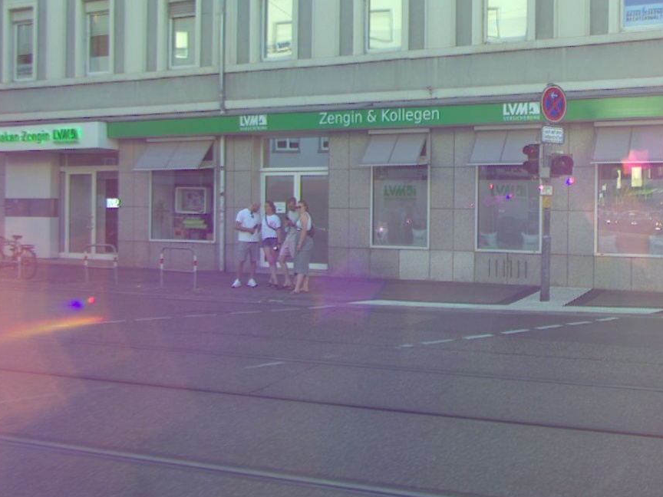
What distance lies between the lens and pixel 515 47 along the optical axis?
1530 centimetres

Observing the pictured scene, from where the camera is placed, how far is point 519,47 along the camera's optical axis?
601 inches

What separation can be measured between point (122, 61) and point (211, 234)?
523 centimetres

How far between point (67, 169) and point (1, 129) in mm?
1955

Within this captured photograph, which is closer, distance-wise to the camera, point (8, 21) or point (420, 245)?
point (420, 245)

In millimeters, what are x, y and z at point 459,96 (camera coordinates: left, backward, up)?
(-2749, -15996, 3142)

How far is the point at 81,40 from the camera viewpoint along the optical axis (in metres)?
21.7

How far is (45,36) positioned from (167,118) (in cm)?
540

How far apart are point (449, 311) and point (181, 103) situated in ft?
35.3

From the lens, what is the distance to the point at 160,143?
20074 millimetres

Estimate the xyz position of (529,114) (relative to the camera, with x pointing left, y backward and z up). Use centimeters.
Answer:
(-397, -1477, 257)

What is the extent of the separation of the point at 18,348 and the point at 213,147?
11271mm

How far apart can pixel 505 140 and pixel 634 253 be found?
11.1ft

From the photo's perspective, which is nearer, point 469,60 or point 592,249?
point 592,249

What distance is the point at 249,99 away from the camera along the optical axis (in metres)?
18.8

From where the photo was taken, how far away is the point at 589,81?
1457 cm

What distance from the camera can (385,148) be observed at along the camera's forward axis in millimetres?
16527

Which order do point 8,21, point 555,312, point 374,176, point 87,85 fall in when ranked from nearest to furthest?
point 555,312 < point 374,176 < point 87,85 < point 8,21

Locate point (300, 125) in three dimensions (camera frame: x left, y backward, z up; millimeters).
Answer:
(667, -17570, 2716)

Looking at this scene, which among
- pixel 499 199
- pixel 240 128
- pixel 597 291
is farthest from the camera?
pixel 240 128

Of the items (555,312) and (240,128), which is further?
(240,128)

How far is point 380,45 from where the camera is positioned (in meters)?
17.3

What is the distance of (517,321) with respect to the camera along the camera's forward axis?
415 inches
